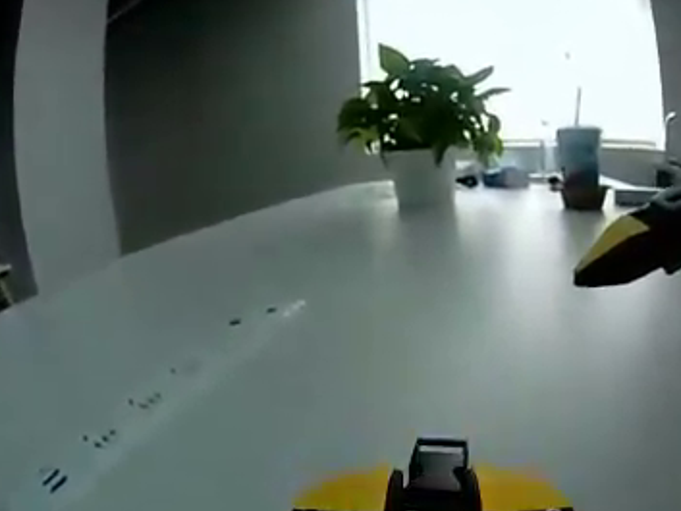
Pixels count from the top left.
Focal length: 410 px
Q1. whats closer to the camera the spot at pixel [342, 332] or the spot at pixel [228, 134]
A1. the spot at pixel [342, 332]

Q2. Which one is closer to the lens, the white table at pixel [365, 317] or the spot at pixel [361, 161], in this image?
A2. the white table at pixel [365, 317]

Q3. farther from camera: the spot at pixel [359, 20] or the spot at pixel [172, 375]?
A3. the spot at pixel [359, 20]

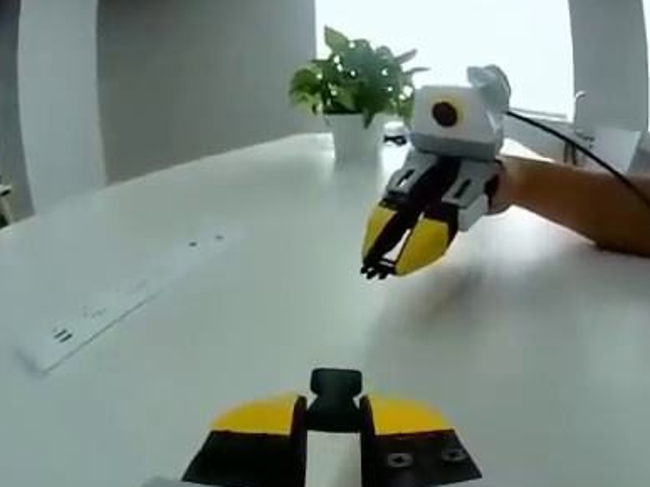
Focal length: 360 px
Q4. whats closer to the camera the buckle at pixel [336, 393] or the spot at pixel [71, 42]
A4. the buckle at pixel [336, 393]

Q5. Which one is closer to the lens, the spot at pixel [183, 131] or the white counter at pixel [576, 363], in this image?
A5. the white counter at pixel [576, 363]

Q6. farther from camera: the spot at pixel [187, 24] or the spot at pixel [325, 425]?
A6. the spot at pixel [187, 24]

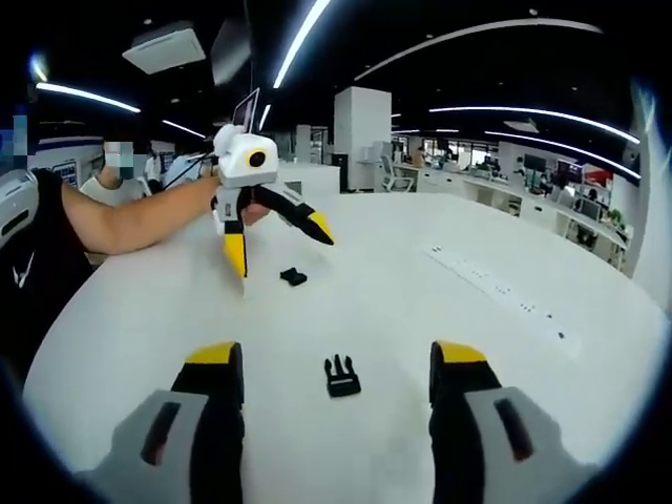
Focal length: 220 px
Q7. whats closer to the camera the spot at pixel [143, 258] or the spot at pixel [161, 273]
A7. the spot at pixel [161, 273]

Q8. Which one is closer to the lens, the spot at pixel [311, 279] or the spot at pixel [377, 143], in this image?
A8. the spot at pixel [311, 279]

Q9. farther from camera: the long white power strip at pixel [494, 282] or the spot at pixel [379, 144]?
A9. the spot at pixel [379, 144]

